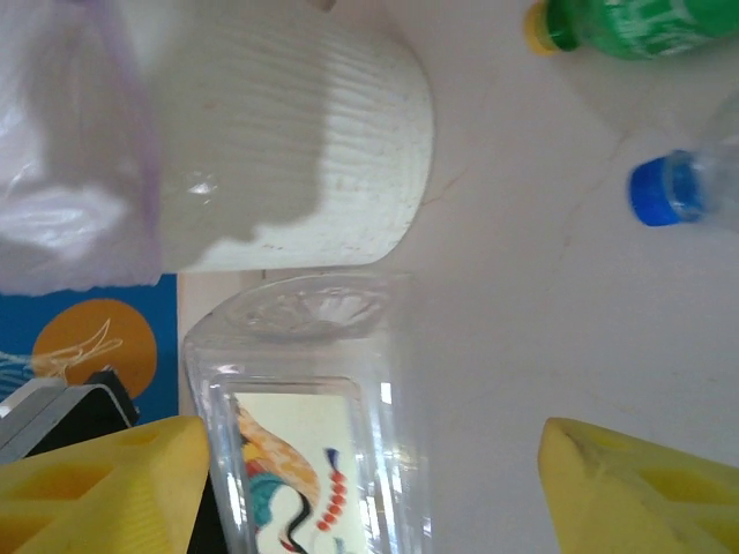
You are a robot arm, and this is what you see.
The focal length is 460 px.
Reading the image from its top edge downward, does the green bottle at (635,25) come after the blue-capped bottle at (681,185)?
[A] yes [B] no
Answer:
[B] no
Taking min over x of the image's centre point and the green bottle at (635,25), which would be picked, the object or the centre?
[A] the centre [B] the object
Answer:
[A] the centre
Suppose the robot wants the filmy pale pink bag at (69,185) to leave its view as fast as possible. Should it rotate the camera right or left?
[A] left [B] right
Answer:
[B] right
